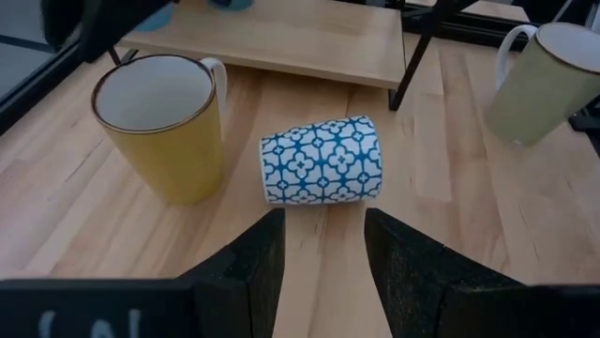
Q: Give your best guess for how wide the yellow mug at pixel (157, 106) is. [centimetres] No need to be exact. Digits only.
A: 9
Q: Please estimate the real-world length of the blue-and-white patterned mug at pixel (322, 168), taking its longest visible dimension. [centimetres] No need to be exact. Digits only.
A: 11
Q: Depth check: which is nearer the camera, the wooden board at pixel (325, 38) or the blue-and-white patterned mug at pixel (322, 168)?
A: blue-and-white patterned mug
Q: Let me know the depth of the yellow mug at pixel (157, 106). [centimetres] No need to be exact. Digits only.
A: 25
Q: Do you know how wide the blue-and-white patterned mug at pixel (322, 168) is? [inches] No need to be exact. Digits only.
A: 3
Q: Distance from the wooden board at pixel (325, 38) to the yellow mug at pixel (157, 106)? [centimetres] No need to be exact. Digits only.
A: 28
